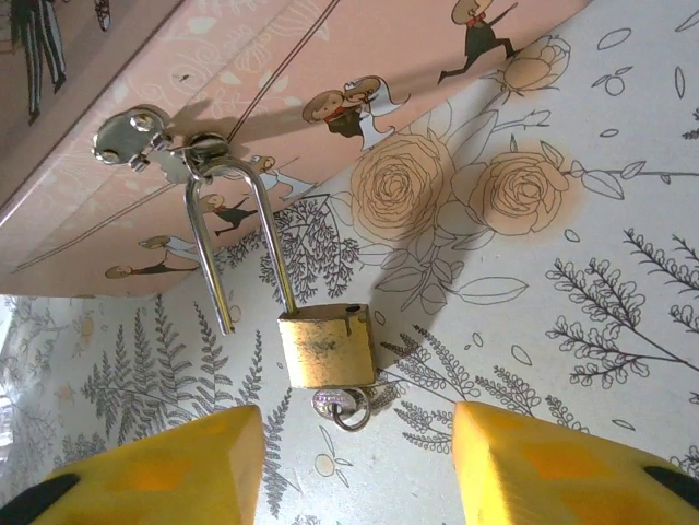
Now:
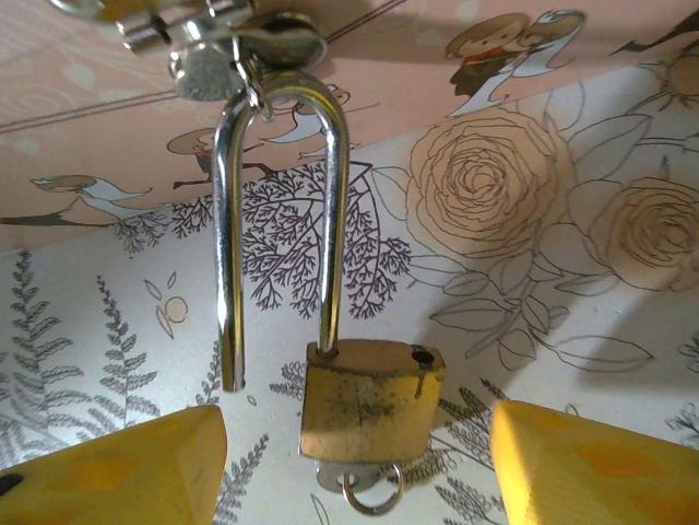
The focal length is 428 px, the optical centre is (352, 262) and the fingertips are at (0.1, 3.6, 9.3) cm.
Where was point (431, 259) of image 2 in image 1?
[371, 247]
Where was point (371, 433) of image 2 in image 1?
[327, 364]
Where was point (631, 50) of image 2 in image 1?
[454, 75]
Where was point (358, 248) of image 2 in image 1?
[328, 250]
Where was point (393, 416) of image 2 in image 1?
[337, 349]
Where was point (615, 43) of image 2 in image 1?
[430, 76]
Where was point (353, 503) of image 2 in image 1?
[340, 425]
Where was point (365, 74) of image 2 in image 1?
[270, 145]
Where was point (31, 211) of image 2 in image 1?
[147, 263]
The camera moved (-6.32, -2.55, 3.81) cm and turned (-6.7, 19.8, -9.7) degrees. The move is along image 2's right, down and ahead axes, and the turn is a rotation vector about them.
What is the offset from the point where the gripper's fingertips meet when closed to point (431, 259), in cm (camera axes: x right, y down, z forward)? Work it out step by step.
Same point in image 1: (371, 247)
Lens distortion: small
Corrected for the turn = (371, 247) rotated by (6.7, -19.8, 9.7) degrees = (226, 185)
Parallax in x = 226 − 431 = -205 px
Pixels from centre = 226 − 352 = -126 px
Depth = (focal length × move right − pixels from centre × move ahead) ÷ parallax = (428 × (-6.32) − (-126) × 3.81) ÷ (-205) = (-2704.96 − (-480.06)) ÷ (-205) = -2224.9 ÷ (-205) = 10.9 cm
Right of the camera = (x − centre x) × depth ÷ focal length = (431 − 352) × 10.9 ÷ 428 = 2.0 cm
Down from the camera = (y − centre y) × depth ÷ focal length = (259 − 262) × 10.9 ÷ 428 = -0.1 cm
Offset = (right, down, depth) − fingertips = (2.0, -0.1, 10.9) − (0.1, 3.6, 9.3) = (1.9, -3.7, 1.6) cm
Between the fingers? no
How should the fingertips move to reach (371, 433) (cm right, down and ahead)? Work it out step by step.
Same point in image 1: (327, 364)
Lens distortion: small
Corrected for the turn = (327, 364) rotated by (6.7, -19.8, 9.7) degrees = (157, 300)
Parallax in x = 157 − 371 = -214 px
Pixels from centre = 157 − 352 = -195 px
Depth = (focal length × move right − pixels from centre × move ahead) ÷ parallax = (428 × (-6.32) − (-195) × 3.81) ÷ (-214) = (-2704.96 − (-742.95)) ÷ (-214) = -1962.01 ÷ (-214) = 9.2 cm
Right of the camera = (x − centre x) × depth ÷ focal length = (371 − 352) × 9.2 ÷ 428 = 0.4 cm
Down from the camera = (y − centre y) × depth ÷ focal length = (433 − 262) × 9.2 ÷ 428 = 3.7 cm
Offset = (right, down, depth) − fingertips = (0.4, 3.7, 9.2) − (0.1, 3.6, 9.3) = (0.3, 0.1, -0.1) cm
Between the fingers? yes
